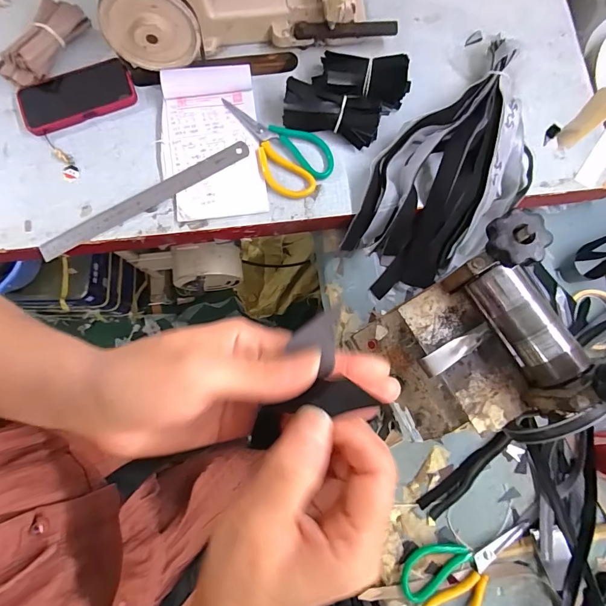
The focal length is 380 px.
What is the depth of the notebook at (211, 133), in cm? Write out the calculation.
Edges: (197, 67), (218, 219)
Actual size across the line of sight ≈ 22.4 cm
Apparent size = √((218 − 197)² + (219 − 67)²) = 153 px
Depth = focal length × actual size / apparent size = 380 × 22.4 / 153 = 55.6 cm
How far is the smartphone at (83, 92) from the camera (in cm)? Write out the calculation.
Edges: (21, 115), (130, 78)
Actual size across the line of sight ≈ 17.5 cm
Apparent size = √((130 − 21)² + (115 − 78)²) = 115 px
Depth = focal length × actual size / apparent size = 380 × 17.5 / 115 = 57.8 cm
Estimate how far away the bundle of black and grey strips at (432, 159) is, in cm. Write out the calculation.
Edges: (510, 80), (343, 251)
Actual size across the line of sight ≈ 35.7 cm
Apparent size = √((510 − 343)² + (251 − 80)²) = 239 px
Depth = focal length × actual size / apparent size = 380 × 35.7 / 239 = 56.8 cm
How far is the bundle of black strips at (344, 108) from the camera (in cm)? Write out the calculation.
Edges: (286, 79), (391, 110)
Actual size across the line of sight ≈ 16.0 cm
Apparent size = √((391 − 286)² + (110 − 79)²) = 109 px
Depth = focal length × actual size / apparent size = 380 × 16.0 / 109 = 55.8 cm
